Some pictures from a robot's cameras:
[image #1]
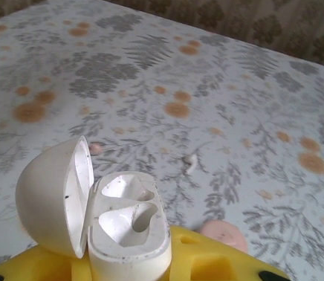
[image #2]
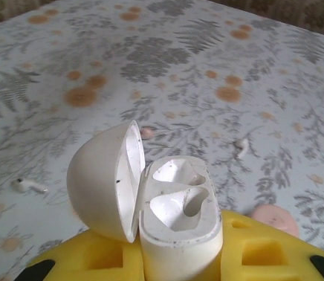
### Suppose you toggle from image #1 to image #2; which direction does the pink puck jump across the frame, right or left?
right

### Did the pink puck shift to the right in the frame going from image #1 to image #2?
yes

